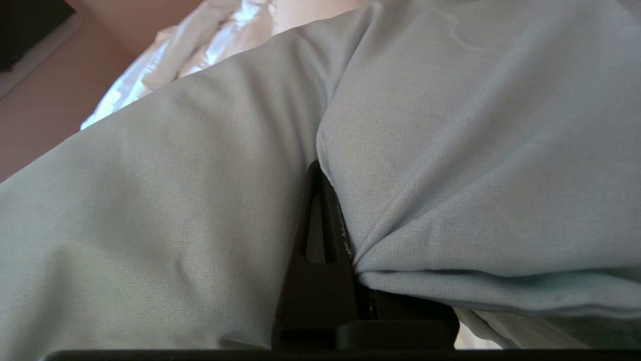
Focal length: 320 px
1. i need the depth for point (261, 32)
1.02 meters.
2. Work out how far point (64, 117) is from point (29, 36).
0.51 meters.
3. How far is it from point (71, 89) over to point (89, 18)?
0.63 meters.
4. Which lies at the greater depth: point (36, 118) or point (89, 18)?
Point (89, 18).
